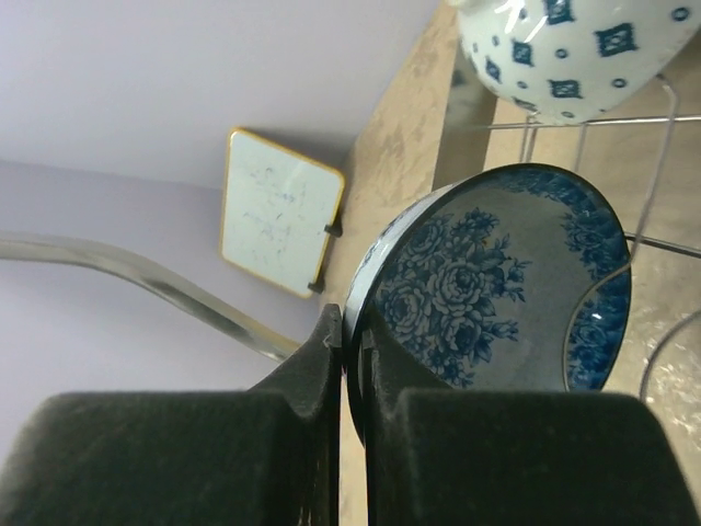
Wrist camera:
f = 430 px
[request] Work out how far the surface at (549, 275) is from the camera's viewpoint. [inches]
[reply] 6.6 in or so.
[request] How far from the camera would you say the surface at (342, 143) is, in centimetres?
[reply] Close to 72.0 cm.
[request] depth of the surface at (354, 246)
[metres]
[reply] It's about 0.665 m away.
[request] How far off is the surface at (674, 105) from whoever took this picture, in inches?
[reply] Depth: 7.4 in.
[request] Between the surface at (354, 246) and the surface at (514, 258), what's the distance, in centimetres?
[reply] 50.7 cm
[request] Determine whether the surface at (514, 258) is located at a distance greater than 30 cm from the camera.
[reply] no
